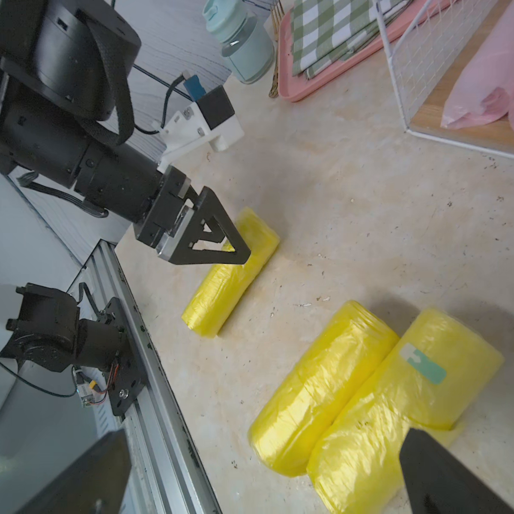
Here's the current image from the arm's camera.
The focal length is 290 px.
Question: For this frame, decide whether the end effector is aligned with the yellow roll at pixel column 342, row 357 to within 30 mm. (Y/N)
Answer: N

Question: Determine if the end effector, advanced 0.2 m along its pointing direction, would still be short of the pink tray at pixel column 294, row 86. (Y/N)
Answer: Y

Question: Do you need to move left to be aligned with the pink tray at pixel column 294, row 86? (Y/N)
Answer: N

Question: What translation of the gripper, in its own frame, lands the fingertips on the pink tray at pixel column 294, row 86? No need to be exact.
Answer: 3 cm right; 13 cm up; 43 cm forward

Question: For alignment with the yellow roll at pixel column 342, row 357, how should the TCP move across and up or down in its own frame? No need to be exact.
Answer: 5 cm right; 6 cm down

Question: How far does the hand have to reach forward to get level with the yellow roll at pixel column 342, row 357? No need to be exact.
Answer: 10 cm

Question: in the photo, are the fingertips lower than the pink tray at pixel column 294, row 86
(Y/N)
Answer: Y

